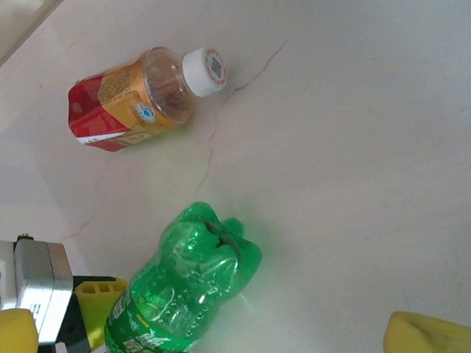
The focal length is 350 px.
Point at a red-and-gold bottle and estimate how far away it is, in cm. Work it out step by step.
Position in the image: (131, 99)
Opposite edges: (132, 64), (163, 131)
Apparent span = sqrt((163 - 132)^2 + (131 - 64)^2) = 74 px
Real span: about 5.1 cm
Distance from the camera = focal length * real span / apparent span = 350 * 5.1 / 74 = 24.1 cm
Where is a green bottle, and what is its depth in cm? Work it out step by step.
Position in the image: (184, 292)
Opposite edges: (142, 267), (214, 316)
Apparent span = sqrt((214 - 142)^2 + (316 - 267)^2) = 87 px
Real span: about 5.3 cm
Distance from the camera = focal length * real span / apparent span = 350 * 5.3 / 87 = 21.3 cm
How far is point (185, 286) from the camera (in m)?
0.200
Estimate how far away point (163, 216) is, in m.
0.291
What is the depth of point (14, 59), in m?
0.493
